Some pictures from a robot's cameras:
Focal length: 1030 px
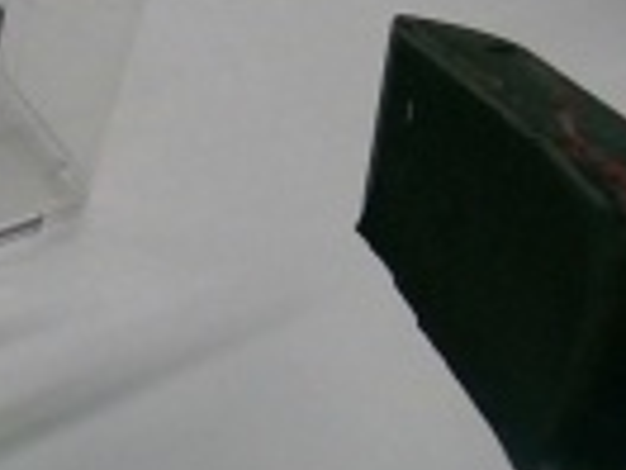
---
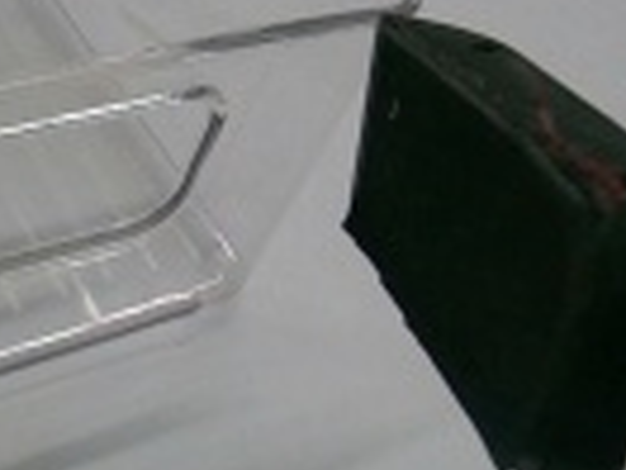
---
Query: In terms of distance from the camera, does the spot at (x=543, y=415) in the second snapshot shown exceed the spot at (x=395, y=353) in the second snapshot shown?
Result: no
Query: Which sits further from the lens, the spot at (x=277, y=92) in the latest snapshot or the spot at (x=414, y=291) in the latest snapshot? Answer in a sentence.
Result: The spot at (x=277, y=92) in the latest snapshot lies farther out.
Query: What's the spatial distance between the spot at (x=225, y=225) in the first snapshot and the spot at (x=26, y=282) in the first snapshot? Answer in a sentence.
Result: It's about 4.7 centimetres.
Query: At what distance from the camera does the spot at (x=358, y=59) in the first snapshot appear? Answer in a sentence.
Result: I'd say 27.9 centimetres.
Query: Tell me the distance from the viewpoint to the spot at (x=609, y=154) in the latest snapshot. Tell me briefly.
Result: Roughly 9.1 centimetres.
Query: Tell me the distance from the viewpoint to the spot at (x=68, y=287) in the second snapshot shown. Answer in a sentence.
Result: The camera is 19.6 centimetres from the spot at (x=68, y=287) in the second snapshot shown.
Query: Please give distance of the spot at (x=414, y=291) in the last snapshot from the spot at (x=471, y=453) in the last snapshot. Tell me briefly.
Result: About 11.6 centimetres.
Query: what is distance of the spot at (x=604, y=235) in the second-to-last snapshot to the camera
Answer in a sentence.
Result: I'd say 8.6 centimetres.
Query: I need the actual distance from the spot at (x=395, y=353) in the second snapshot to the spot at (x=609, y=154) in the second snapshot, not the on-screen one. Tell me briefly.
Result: roughly 13.5 centimetres
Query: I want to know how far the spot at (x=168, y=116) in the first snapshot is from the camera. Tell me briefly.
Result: About 23.7 centimetres from the camera.
